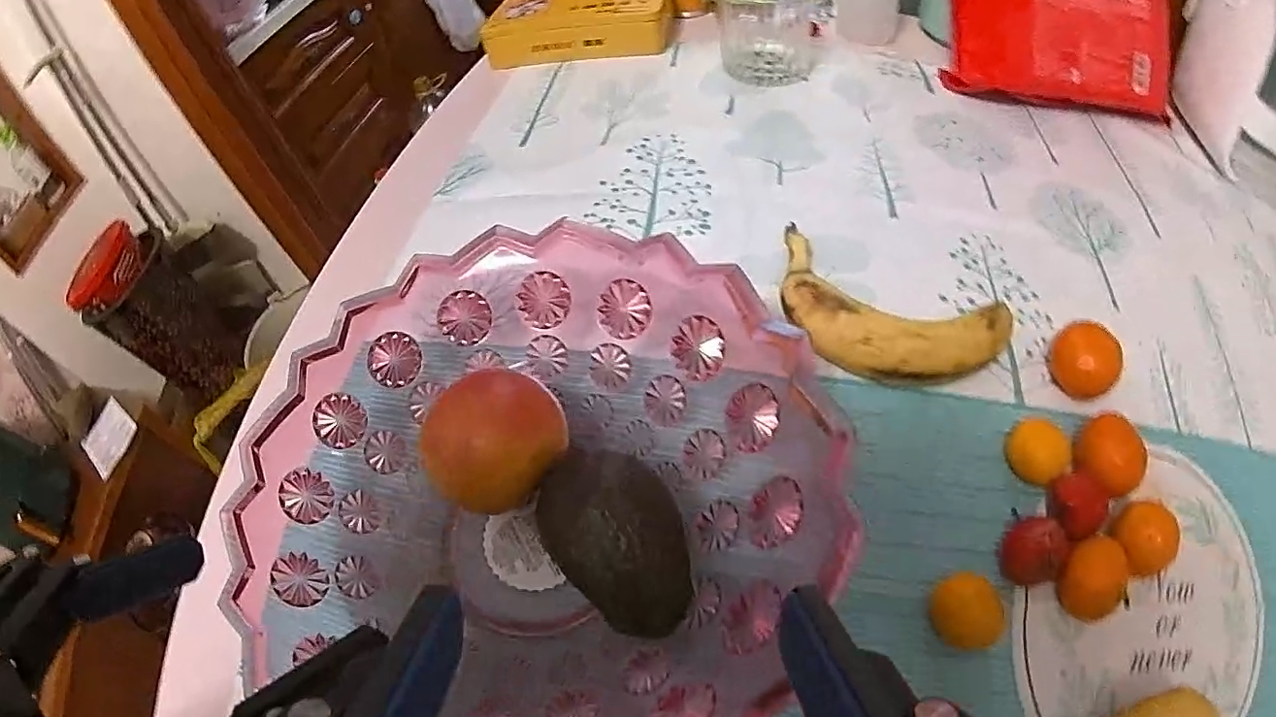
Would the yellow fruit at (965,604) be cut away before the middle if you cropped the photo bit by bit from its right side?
yes

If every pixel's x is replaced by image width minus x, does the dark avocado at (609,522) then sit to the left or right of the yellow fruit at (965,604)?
right

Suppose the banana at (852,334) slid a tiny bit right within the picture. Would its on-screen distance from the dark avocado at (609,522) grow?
yes

